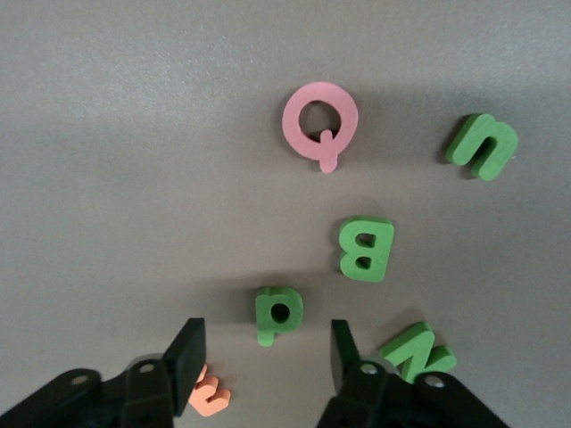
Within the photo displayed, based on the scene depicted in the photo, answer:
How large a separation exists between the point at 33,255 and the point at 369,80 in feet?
0.636

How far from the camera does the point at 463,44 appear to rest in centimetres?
14.5

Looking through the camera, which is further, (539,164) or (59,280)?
(59,280)

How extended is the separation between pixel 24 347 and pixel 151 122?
16.0 centimetres

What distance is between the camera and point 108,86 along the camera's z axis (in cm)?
15.6

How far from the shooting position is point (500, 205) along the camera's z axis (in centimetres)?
16.6

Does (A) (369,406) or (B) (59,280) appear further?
(B) (59,280)

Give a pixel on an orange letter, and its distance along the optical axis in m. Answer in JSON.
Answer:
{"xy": [211, 395], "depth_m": 0.201}

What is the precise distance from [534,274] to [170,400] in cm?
18.1

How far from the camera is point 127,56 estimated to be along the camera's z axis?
15.2cm

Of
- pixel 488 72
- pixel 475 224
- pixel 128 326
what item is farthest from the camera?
pixel 128 326

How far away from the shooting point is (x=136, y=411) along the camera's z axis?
3.40 inches

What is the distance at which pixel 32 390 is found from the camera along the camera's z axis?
0.707ft

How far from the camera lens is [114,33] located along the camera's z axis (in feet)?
0.490

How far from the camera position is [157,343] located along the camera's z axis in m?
0.200

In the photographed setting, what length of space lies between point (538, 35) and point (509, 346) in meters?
0.157

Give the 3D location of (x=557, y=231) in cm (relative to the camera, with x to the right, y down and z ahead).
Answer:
(13.3, 0.7, 16.9)

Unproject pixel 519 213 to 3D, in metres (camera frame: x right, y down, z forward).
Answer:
(0.113, -0.002, 0.167)
